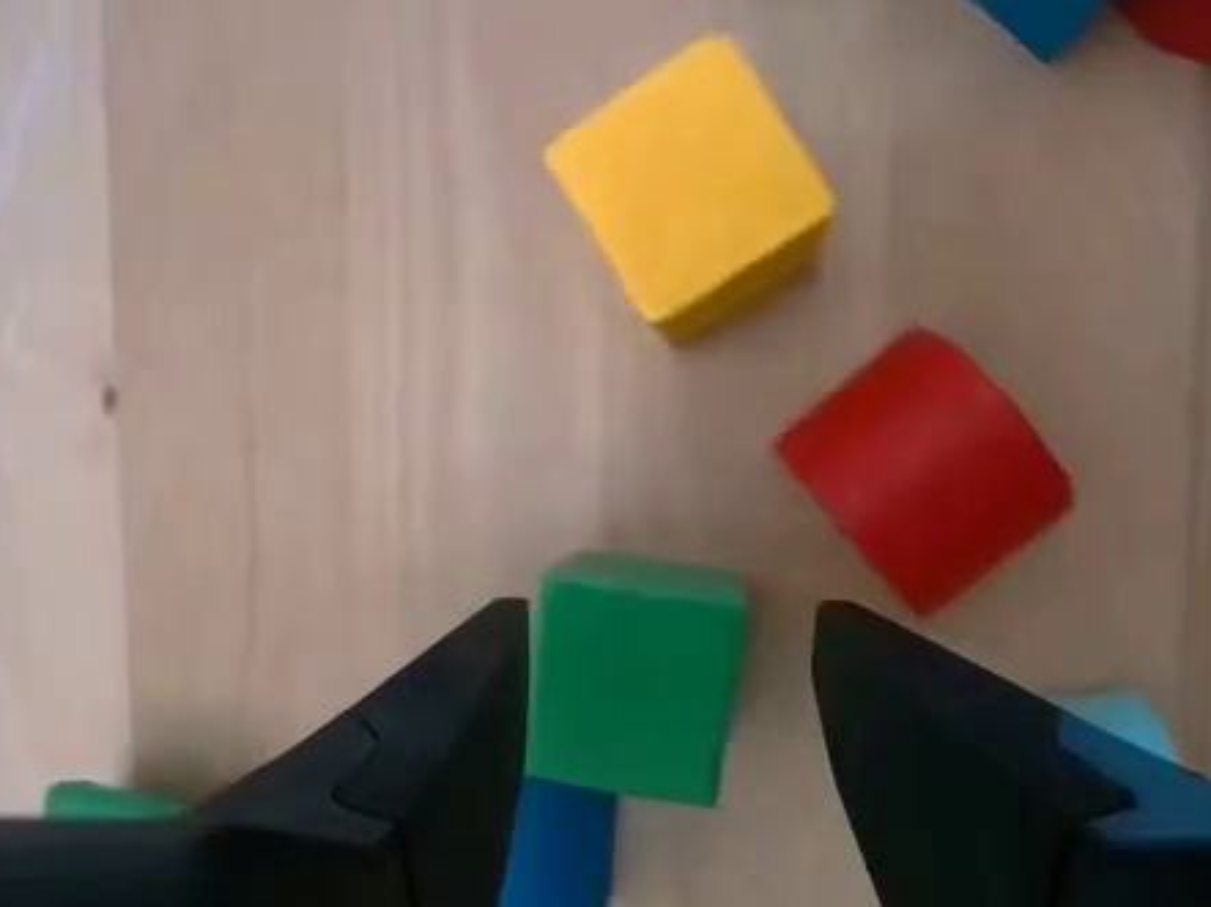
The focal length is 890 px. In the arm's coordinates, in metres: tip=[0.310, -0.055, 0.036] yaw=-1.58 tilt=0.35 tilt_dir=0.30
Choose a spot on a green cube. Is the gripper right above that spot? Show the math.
Green cube: at (637, 678)
Going straight down, the gripper lands at: (672, 635)
Offset right in the picture ≈ -0.005 m
Offset up in the picture ≈ -0.006 m
Picture right, in the arm's axes = (cos(yaw), sin(yaw)) = (cos(-1.58), sin(-1.58)) = (-0.009, -1.000)
Picture up, in the arm's axes = (-sin(yaw), cos(yaw)) = (1.000, -0.009)
Move = offset right · picture right + offset up · picture up = -0.005 · (-0.009, -1.000) + (-0.006) · (1.000, -0.009) = (-0.006, 0.005) m
New position = tip + move = (0.310, -0.055) + (-0.006, 0.005) = (0.304, -0.050) m
Distance to move = √((-0.006)² + 0.005²) = 0.008 m
Lined up (within 0.02 m)? 0.008 < 0.02, so yes
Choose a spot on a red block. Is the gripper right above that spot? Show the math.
Red block: at (927, 469)
Going straight down, the gripper lands at: (672, 635)
Offset right in the picture ≈ 0.037 m
Offset up in the picture ≈ 0.023 m
Picture right, in the arm's axes = (cos(yaw), sin(yaw)) = (cos(-1.58), sin(-1.58)) = (-0.009, -1.000)
Picture up, in the arm's axes = (-sin(yaw), cos(yaw)) = (1.000, -0.009)
Move = offset right · picture right + offset up · picture up = 0.037 · (-0.009, -1.000) + 0.023 · (1.000, -0.009) = (0.023, -0.037) m
New position = tip + move = (0.310, -0.055) + (0.023, -0.037) = (0.333, -0.092) m
Distance to move = √(0.023² + (-0.037)²) = 0.044 m
Lined up (within 0.02 m)? 0.044 ≥ 0.02, so no
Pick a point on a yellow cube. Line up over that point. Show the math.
Yellow cube: at (694, 184)
Going straight down, the gripper lands at: (672, 635)
Offset right in the picture ≈ 0.003 m
Offset up in the picture ≈ 0.061 m
Picture right, in the arm's axes = (cos(yaw), sin(yaw)) = (cos(-1.58), sin(-1.58)) = (-0.009, -1.000)
Picture up, in the arm's axes = (-sin(yaw), cos(yaw)) = (1.000, -0.009)
Move = offset right · picture right + offset up · picture up = 0.003 · (-0.009, -1.000) + 0.061 · (1.000, -0.009) = (0.061, -0.004) m
New position = tip + move = (0.310, -0.055) + (0.061, -0.004) = (0.371, -0.059) m
Distance to move = √(0.061² + (-0.004)²) = 0.061 m
Lined up before the move (within 0.02 m)? 0.061 ≥ 0.02, so no
